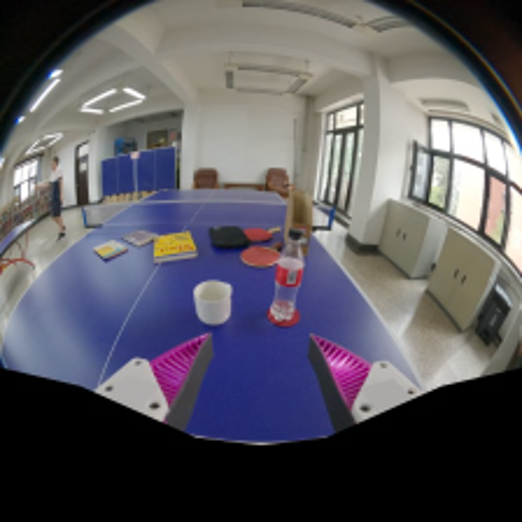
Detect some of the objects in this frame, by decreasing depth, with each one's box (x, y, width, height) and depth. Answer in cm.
brown armchair: [266, 168, 28, 30]; 591.2 cm
brown armchair: [191, 168, 28, 21]; 549.5 cm
blue folding screen: [103, 147, 74, 49]; 524.7 cm
beige metal cabinet: [380, 200, 65, 77]; 224.6 cm
red table tennis paddle: [245, 226, 35, 16]; 106.8 cm
small booklet: [124, 231, 34, 16]; 93.9 cm
small booklet: [154, 231, 44, 32]; 86.8 cm
red table tennis paddle: [240, 242, 42, 26]; 84.2 cm
small booklet: [93, 240, 35, 21]; 79.4 cm
white cup: [193, 280, 40, 46]; 54.2 cm
clear plastic bottle: [270, 228, 35, 94]; 45.4 cm

